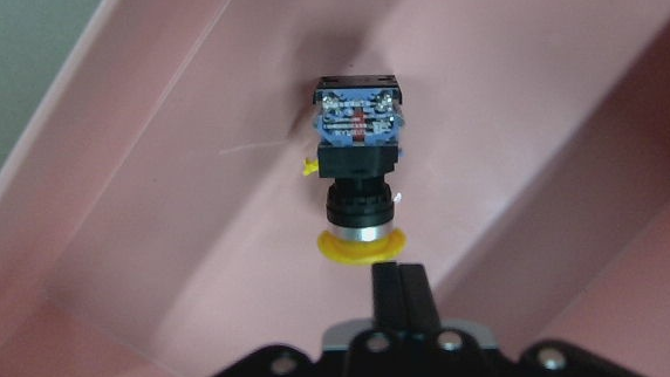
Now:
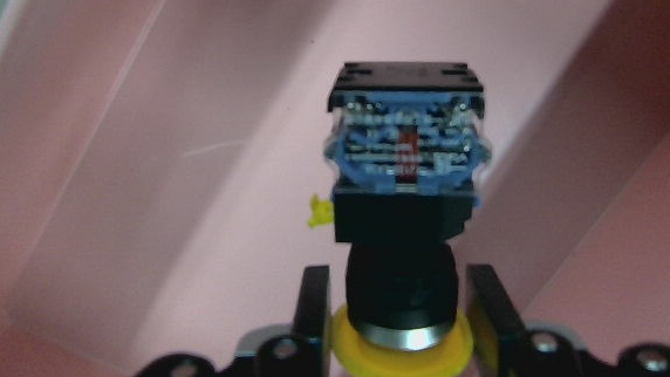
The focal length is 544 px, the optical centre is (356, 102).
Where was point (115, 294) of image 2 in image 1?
[145, 282]
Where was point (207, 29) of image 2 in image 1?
[254, 46]
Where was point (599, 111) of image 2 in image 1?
[621, 156]
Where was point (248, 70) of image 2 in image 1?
[288, 87]
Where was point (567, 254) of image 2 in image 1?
[578, 290]
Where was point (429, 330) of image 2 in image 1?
moved
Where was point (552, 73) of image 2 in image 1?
[578, 114]
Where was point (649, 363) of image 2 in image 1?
on the gripper
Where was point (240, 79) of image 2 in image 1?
[280, 94]
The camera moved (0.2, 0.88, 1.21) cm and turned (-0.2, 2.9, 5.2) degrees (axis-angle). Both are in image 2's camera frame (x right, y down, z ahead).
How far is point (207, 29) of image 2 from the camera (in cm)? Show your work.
In image 1: (254, 46)
Lens distortion: small
Without the rotation = (254, 46) rotated by (0.2, -2.9, -5.2) degrees = (220, 54)
Shift in y = 54 - 29 = 25 px
Pixels from centre = 54 - 102 = -48 px
Depth = (focal length * move down - pixels from centre * move ahead) / shift = (544 * 0.88 - (-48) * 1.21) / 25 = (478.72 - (-58.08)) / 25 = 536.8 / 25 = 21.5 cm
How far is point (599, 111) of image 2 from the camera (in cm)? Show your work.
In image 1: (621, 156)
Lens distortion: small
Without the rotation = (621, 156) rotated by (0.2, -2.9, -5.2) degrees = (591, 130)
Shift in y = 130 - 111 = 19 px
Pixels from centre = 130 - 102 = 28 px
Depth = (focal length * move down - pixels from centre * move ahead) / shift = (544 * 0.88 - 28 * 1.21) / 19 = (478.72 - 33.88) / 19 = 444.84 / 19 = 23.4 cm
